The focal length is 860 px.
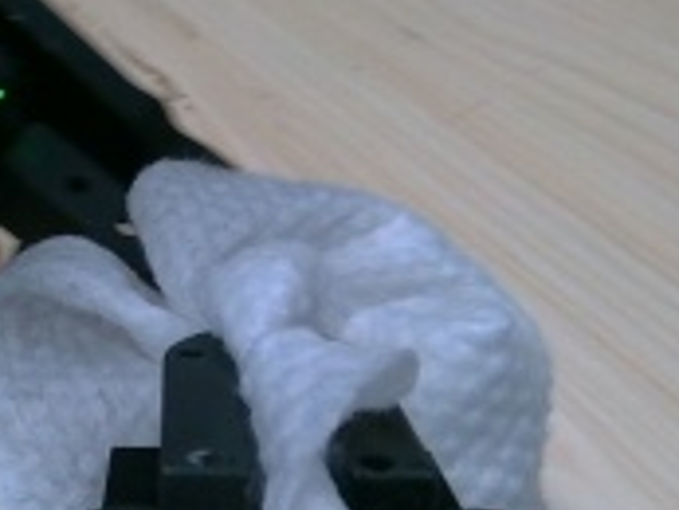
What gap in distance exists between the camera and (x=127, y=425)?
98 millimetres

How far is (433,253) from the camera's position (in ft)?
0.347

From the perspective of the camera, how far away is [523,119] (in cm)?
28.1

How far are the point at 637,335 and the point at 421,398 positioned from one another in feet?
0.454

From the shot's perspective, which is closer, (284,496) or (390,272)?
(284,496)

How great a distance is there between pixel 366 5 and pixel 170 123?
20.8cm

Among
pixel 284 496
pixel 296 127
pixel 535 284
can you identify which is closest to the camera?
pixel 284 496

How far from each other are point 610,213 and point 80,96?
164 mm

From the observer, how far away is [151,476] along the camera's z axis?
0.082 meters

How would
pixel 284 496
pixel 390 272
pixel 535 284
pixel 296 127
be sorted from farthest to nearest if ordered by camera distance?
pixel 296 127
pixel 535 284
pixel 390 272
pixel 284 496

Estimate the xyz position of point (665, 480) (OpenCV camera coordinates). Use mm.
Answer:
(68, 49, 194)

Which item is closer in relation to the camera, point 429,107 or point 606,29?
point 429,107

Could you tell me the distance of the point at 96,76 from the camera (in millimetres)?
133

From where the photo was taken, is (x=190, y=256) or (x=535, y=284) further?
(x=535, y=284)

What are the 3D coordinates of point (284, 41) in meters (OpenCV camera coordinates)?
(-0.021, -0.077, 0.318)

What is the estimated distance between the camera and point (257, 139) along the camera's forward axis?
279mm

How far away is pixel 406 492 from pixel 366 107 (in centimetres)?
22.1

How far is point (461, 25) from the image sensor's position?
31.9 cm

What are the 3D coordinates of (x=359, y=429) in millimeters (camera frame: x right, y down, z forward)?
(2, 17, 85)

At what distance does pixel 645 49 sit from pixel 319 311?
234 mm

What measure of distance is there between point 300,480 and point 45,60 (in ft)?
0.274

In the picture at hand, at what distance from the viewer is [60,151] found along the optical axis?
5.03 inches

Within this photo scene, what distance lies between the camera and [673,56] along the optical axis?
0.301 meters
